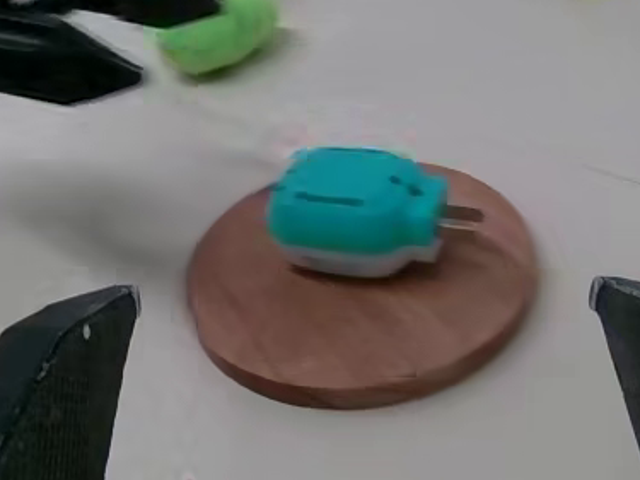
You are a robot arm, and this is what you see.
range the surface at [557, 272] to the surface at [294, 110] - 20.1 centimeters
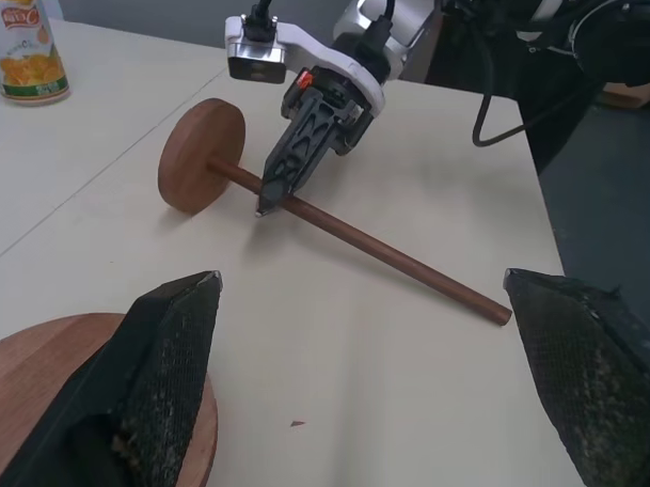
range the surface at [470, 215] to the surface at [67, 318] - 30.1 centimeters
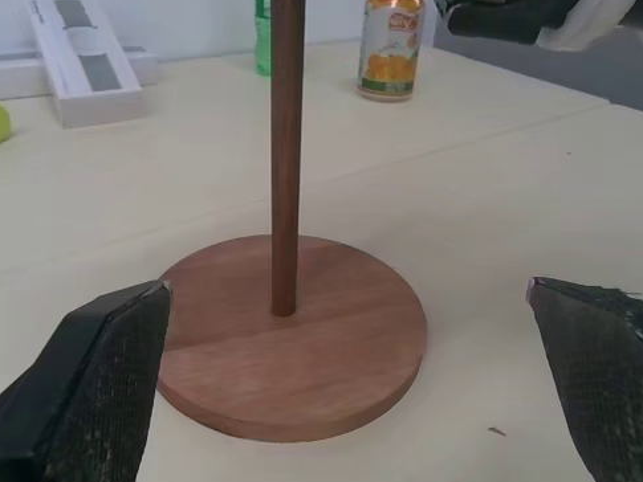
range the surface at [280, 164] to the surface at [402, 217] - 16.5 centimeters
